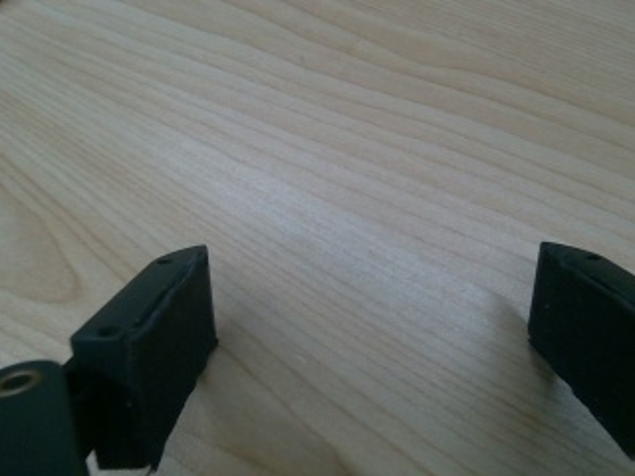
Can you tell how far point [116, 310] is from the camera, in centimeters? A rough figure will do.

around 7 cm

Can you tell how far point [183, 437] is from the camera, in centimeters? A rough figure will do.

around 9 cm

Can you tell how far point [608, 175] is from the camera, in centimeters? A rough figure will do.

around 12 cm

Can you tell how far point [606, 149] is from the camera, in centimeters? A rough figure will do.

around 13 cm

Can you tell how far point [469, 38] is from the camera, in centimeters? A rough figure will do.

around 16 cm

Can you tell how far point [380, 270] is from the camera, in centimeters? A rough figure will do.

around 11 cm

